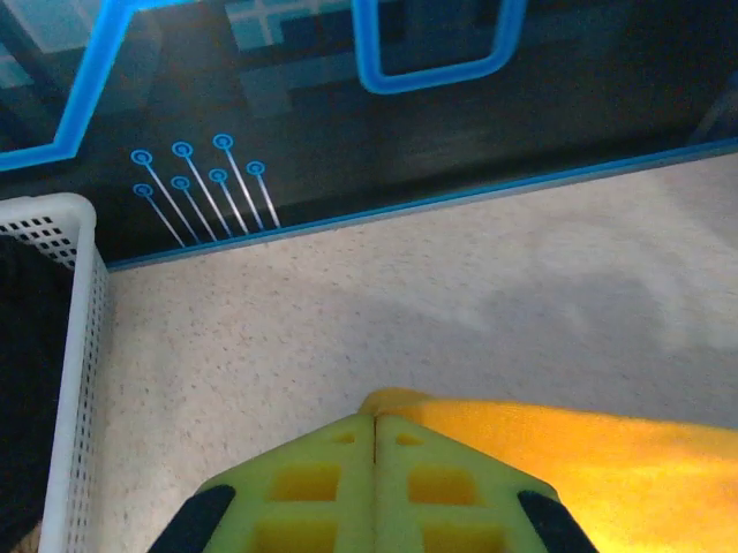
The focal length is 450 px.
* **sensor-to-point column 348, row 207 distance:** 20 in
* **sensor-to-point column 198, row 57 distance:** 13 in
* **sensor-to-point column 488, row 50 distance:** 15 in
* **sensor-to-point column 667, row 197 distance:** 19 in
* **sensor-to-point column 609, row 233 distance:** 19 in
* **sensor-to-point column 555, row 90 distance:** 17 in
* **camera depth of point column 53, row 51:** 12 in
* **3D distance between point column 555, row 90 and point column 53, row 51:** 16 in
